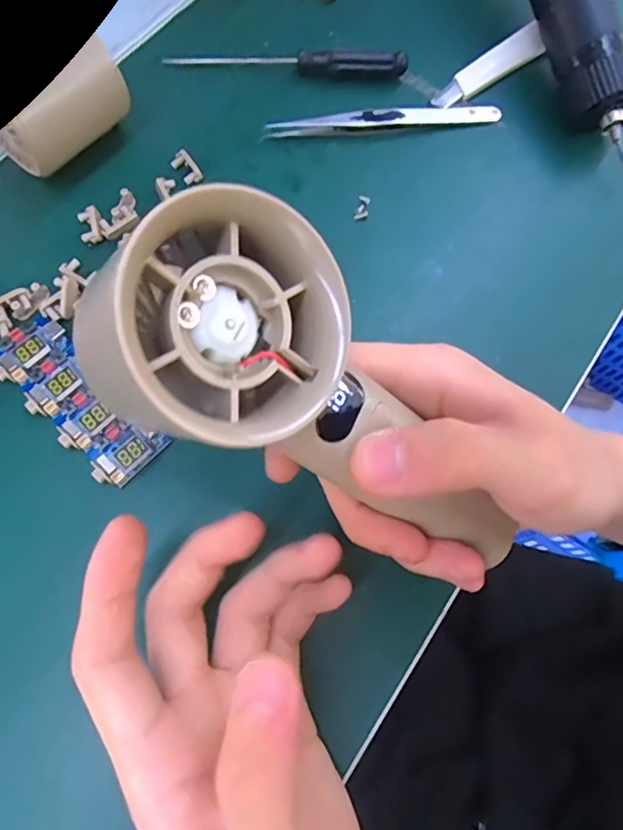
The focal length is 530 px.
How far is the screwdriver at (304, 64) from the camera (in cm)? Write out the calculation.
Edge pixels: (161, 60), (408, 66)
Real span across the view ≈ 13.7 cm
Span in the image = sqrt((408 - 161)^2 + (66 - 60)^2) = 247 px
Depth = focal length * real span / span in the image = 530 * 13.7 / 247 = 29.4 cm
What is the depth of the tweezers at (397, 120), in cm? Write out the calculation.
Edge pixels: (263, 129), (500, 111)
Real span across the view ≈ 12.8 cm
Span in the image = sqrt((500 - 263)^2 + (129 - 111)^2) = 238 px
Depth = focal length * real span / span in the image = 530 * 12.8 / 238 = 28.5 cm
